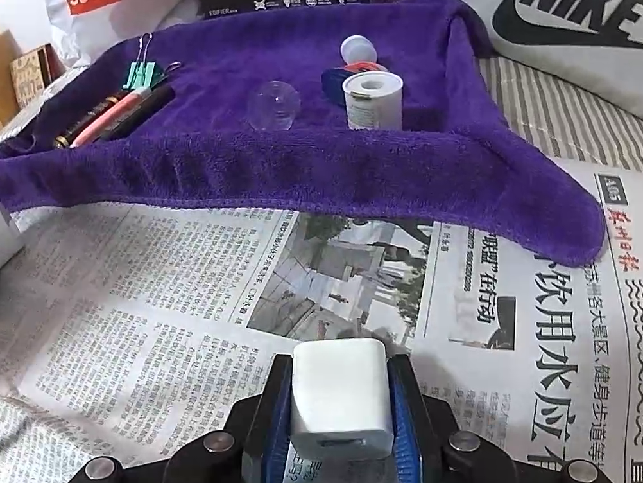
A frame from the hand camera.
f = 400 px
Prompt: Grasp planning: width of the white charger cube? Round it.
Response: 1 inch.

Prompt: In this picture, how far from the camera is the white charger cube? Round it.
Response: 4 inches.

